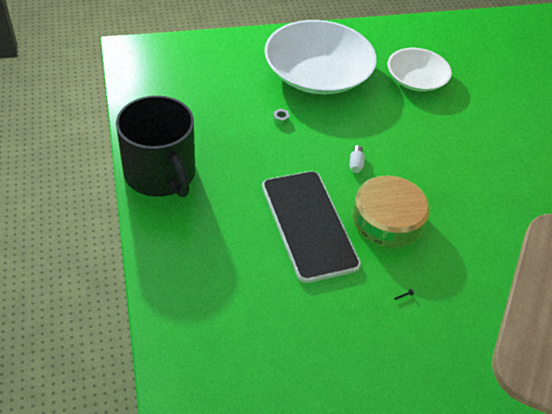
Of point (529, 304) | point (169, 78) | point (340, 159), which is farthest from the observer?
point (169, 78)

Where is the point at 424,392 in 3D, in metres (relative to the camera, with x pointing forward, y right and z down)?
(0.667, 0.145, 0.181)

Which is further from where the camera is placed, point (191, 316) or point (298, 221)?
point (298, 221)

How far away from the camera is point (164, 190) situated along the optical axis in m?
0.796

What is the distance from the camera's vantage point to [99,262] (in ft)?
4.879

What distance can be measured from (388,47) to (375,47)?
2.0 cm

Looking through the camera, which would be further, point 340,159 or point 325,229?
point 340,159

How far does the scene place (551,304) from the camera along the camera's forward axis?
42.0 cm

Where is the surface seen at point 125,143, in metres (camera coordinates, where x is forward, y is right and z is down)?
(0.751, -0.165, -0.070)

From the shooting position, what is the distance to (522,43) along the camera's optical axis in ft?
3.439

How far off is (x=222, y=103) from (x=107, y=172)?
0.815 meters

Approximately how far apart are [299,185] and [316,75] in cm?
21.4

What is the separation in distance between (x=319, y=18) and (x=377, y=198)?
1.465 metres

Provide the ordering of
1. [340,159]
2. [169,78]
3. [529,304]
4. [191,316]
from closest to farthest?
[529,304] < [191,316] < [340,159] < [169,78]

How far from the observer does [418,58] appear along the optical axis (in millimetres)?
990

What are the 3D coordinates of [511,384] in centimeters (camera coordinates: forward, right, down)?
(38.3, 13.2, 9.9)

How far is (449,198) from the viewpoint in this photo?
32.77 inches

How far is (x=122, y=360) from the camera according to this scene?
1.344 m

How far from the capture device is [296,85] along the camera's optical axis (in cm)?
90.1

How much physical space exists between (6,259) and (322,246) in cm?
95.6

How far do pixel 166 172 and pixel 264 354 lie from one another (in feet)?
0.772

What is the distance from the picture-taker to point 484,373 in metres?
0.685
